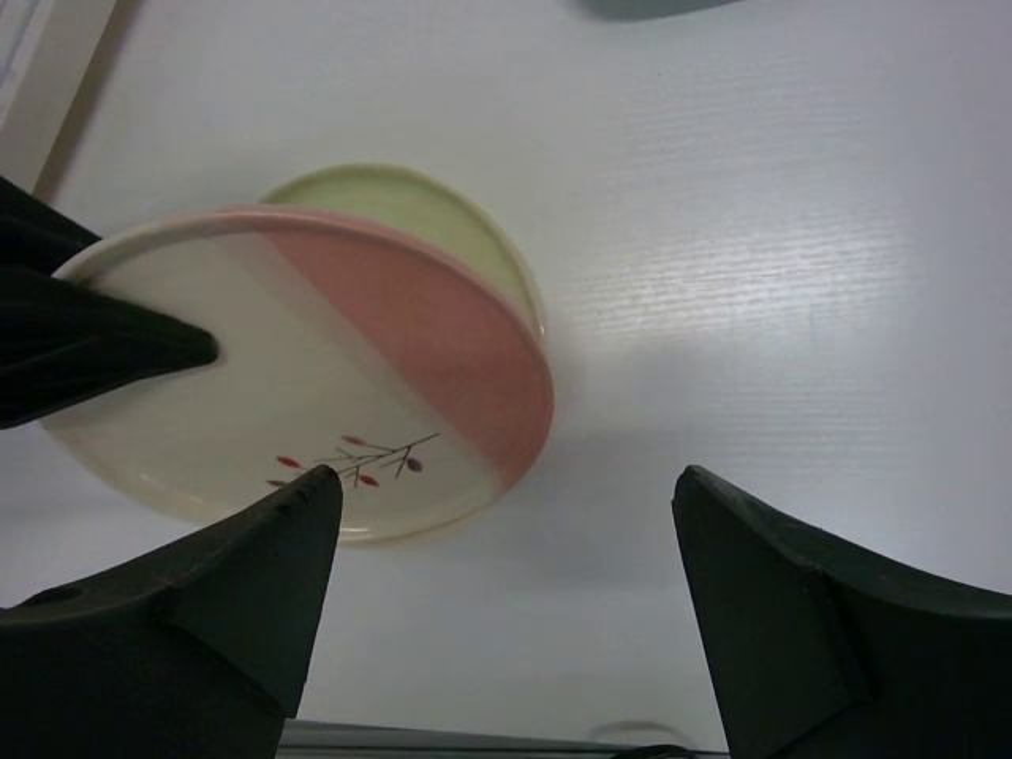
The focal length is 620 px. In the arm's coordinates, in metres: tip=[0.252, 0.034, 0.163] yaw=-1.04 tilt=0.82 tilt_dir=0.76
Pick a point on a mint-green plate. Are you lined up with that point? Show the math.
Mint-green plate: pixel (396, 196)
Going straight down, the gripper lands at: (591, 412)
Gap right in the image ≈ -0.100 m
Gap up in the image ≈ 0.113 m
Image right, in the arm's axes = (cos(yaw), sin(yaw)) = (cos(-1.04), sin(-1.04)) = (0.506, -0.862)
Image up, in the arm's axes = (-sin(yaw), cos(yaw)) = (0.862, 0.506)
Move = gap right * image right + gap up * image up = -0.100 * (0.506, -0.862) + 0.113 * (0.862, 0.506) = (0.047, 0.143) m
New position = tip + move = (0.252, 0.034) + (0.047, 0.143) = (0.299, 0.177) m
Distance to move = sqrt(0.047^2 + 0.143^2) = 0.151 m
Lined up (within 0.02 m)? 0.151 >= 0.02, so no
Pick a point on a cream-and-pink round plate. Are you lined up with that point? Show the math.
Cream-and-pink round plate: pixel (373, 362)
Going straight down, the gripper lands at: (591, 412)
Gap right in the image ≈ -0.073 m
Gap up in the image ≈ 0.028 m
Image right, in the arm's axes = (cos(yaw), sin(yaw)) = (cos(-1.04), sin(-1.04)) = (0.506, -0.862)
Image up, in the arm's axes = (-sin(yaw), cos(yaw)) = (0.862, 0.506)
Move = gap right * image right + gap up * image up = -0.073 * (0.506, -0.862) + 0.028 * (0.862, 0.506) = (-0.013, 0.077) m
New position = tip + move = (0.252, 0.034) + (-0.013, 0.077) = (0.239, 0.111) m
Distance to move = sqrt((-0.013)^2 + 0.077^2) = 0.078 m
Lined up (within 0.02 m)? 0.078 >= 0.02, so no
